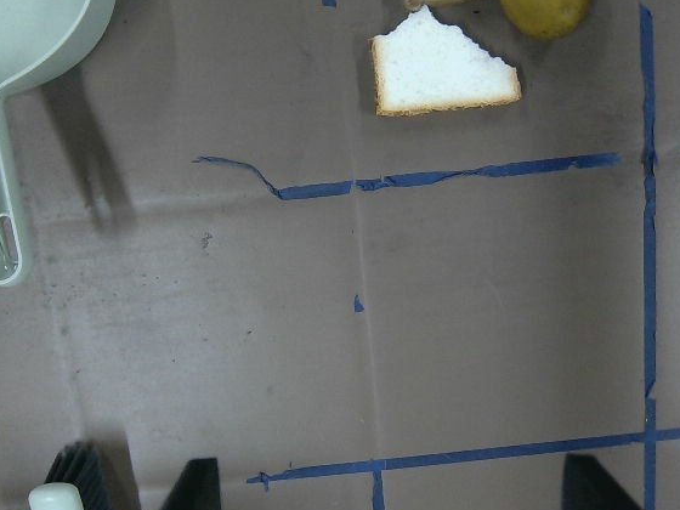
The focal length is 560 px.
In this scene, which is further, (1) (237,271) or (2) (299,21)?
(1) (237,271)

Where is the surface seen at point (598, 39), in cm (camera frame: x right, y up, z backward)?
(19.6, 16.4, -42.8)

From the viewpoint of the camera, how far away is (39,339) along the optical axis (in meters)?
0.465

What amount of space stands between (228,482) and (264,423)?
0.208ft

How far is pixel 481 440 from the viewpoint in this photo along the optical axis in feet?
1.572

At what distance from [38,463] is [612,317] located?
500mm

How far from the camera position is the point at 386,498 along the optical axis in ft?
1.600

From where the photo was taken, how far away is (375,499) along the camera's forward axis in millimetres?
488

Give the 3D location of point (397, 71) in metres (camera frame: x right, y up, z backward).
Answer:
(0.042, 0.135, -0.417)

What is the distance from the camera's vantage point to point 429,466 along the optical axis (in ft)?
1.585

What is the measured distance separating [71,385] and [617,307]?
0.457 m

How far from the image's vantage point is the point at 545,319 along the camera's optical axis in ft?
1.518

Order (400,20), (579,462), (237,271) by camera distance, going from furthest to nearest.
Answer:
(237,271) > (400,20) > (579,462)

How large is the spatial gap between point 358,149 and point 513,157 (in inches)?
4.76

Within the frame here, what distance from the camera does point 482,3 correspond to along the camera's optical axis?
16.66 inches

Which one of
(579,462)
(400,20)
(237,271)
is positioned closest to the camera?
(579,462)

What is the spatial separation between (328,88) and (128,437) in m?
0.333

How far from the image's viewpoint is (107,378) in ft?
1.543

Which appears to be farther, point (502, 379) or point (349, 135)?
point (502, 379)

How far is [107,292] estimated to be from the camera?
459 mm

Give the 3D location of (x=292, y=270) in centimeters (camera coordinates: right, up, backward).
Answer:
(-3.9, -1.2, -45.6)

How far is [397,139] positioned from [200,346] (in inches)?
9.11
